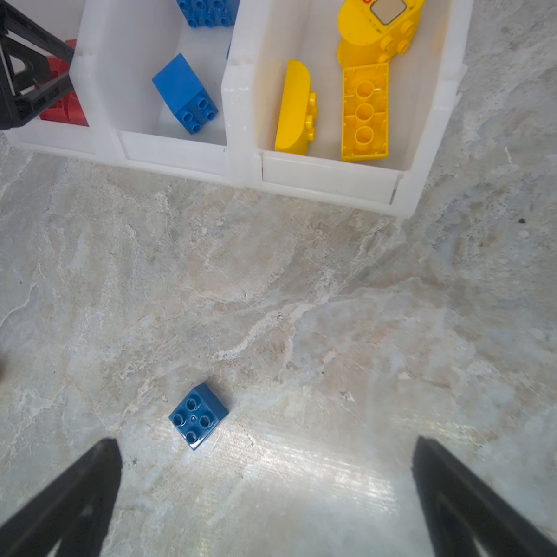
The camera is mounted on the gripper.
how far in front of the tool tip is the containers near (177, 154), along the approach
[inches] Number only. 7.6
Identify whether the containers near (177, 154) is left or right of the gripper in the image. left
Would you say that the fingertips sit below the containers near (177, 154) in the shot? yes
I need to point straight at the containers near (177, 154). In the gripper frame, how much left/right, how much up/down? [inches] left 2.6 and up 2.3
